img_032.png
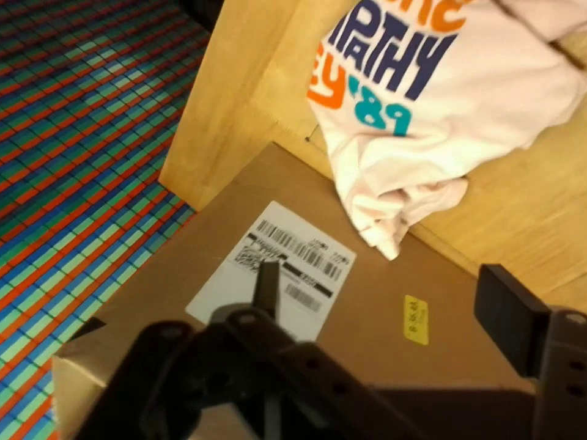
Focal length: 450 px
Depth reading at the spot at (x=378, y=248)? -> ~18.8 inches
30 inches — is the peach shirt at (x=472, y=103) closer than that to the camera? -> Yep
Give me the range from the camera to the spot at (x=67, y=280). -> ~28.5 inches
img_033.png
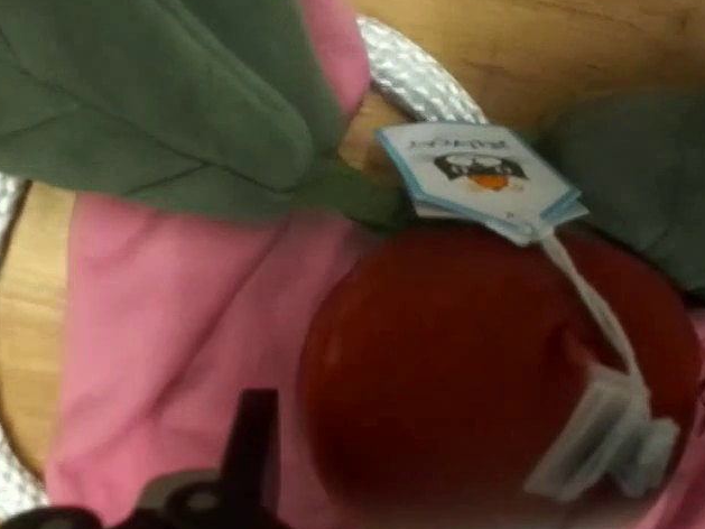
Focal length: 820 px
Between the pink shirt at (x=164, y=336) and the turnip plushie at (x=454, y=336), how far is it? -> ~3.2 inches
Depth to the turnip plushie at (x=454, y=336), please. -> ~6.1 inches
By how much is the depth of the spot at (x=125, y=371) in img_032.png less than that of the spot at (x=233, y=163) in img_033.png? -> 3.0 inches
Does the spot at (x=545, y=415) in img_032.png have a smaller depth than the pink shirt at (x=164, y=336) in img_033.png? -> Yep
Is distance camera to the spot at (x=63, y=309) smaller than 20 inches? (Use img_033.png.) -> Yep
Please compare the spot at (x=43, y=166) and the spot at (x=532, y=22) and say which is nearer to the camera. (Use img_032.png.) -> The spot at (x=532, y=22)
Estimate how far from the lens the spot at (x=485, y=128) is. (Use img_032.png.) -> ~13.7 inches
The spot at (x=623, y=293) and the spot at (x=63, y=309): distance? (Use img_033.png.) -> ~5.3 inches
